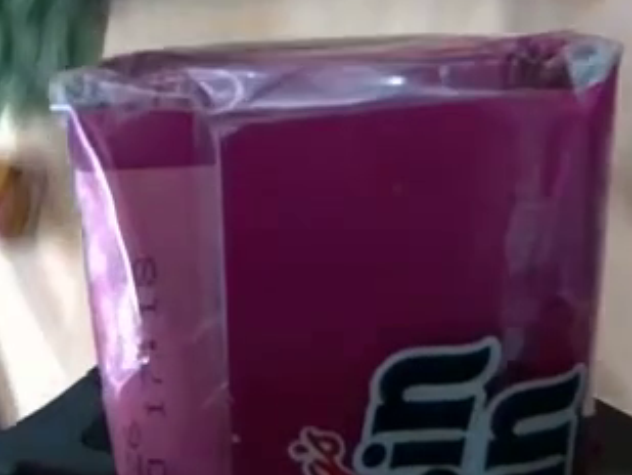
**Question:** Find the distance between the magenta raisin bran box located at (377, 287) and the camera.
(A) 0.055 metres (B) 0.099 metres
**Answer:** A

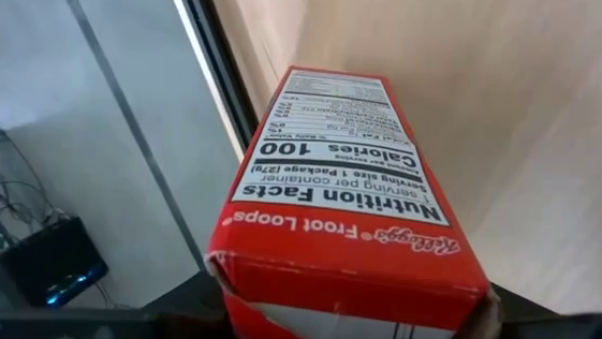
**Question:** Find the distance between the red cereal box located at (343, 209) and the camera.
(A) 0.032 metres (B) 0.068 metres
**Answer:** B

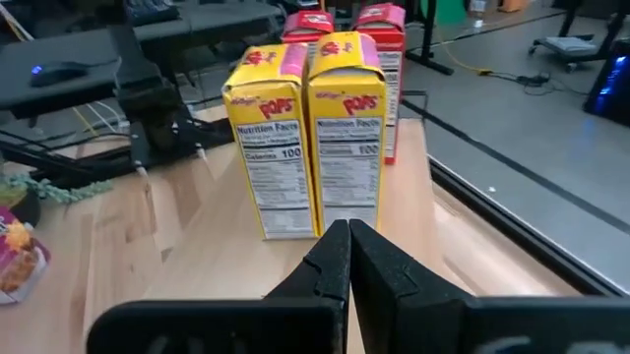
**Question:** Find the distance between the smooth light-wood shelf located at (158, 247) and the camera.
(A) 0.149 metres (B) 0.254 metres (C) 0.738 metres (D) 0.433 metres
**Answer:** D

